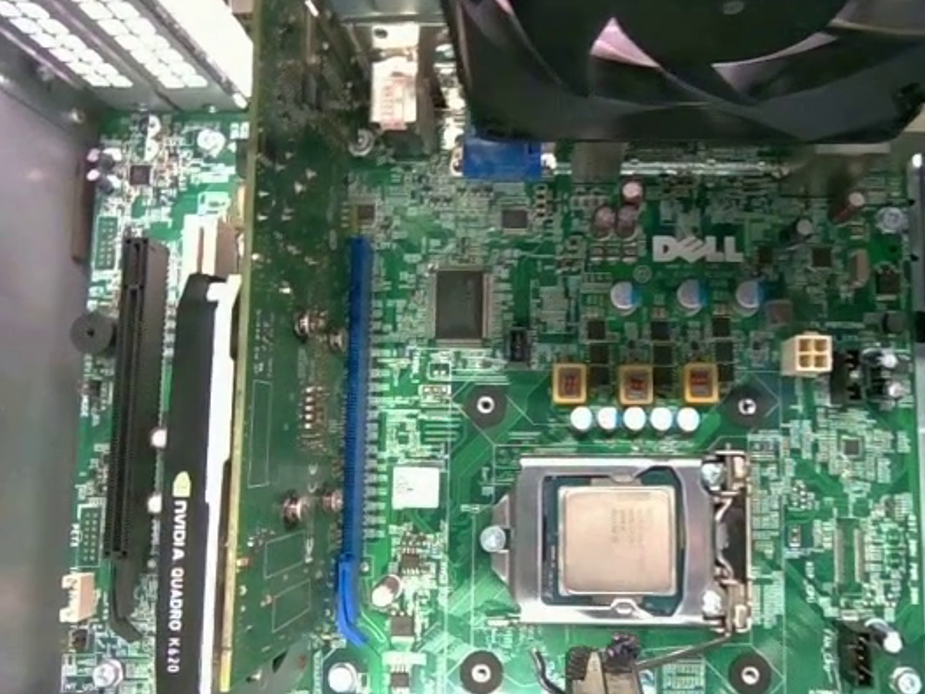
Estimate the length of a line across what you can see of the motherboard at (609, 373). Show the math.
Real size ≈ 24.1 cm
Edges: (82, 379), (911, 370)
Apparent size = sqrt((911 - 82)^2 + (379 - 370)^2) = 829 px
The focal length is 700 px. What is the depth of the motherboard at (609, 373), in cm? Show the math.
Distance from the camera = focal length * real size / apparent size = 700 * 24.1 / 829 = 20.3 cm
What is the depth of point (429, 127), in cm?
19.9
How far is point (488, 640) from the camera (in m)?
0.20
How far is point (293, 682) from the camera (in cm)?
16.6
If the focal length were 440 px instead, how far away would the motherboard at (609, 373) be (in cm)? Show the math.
Distance from the camera = focal length * real size / apparent size = 440 * 24.1 / 829 = 12.8 cm
